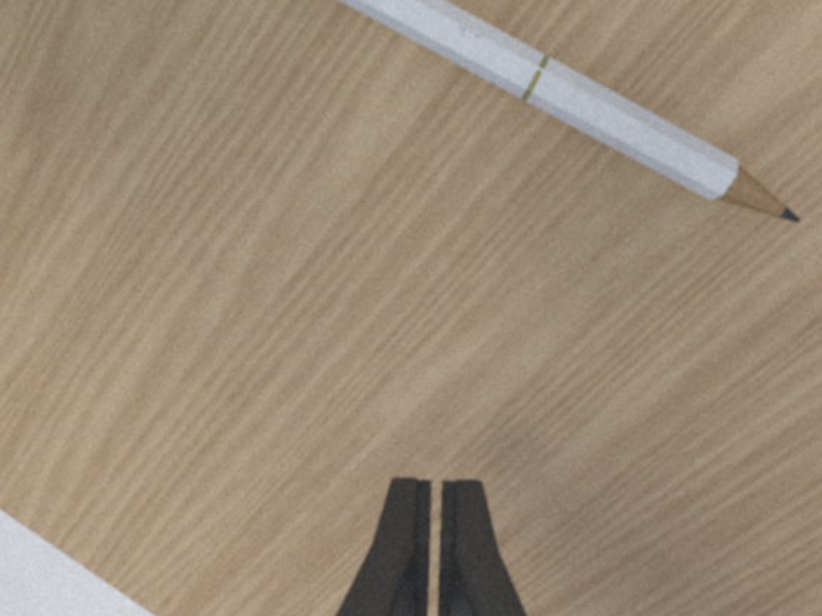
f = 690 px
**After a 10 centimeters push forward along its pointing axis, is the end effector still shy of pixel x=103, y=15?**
Nope.

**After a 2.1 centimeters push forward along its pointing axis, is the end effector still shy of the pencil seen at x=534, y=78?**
Yep.

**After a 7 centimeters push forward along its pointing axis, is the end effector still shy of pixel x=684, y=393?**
Nope.

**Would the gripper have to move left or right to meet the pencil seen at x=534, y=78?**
Right.

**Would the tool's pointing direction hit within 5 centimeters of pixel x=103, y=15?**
Nope.

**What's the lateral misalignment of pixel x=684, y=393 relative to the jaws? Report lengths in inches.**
Right: 2.3 inches.

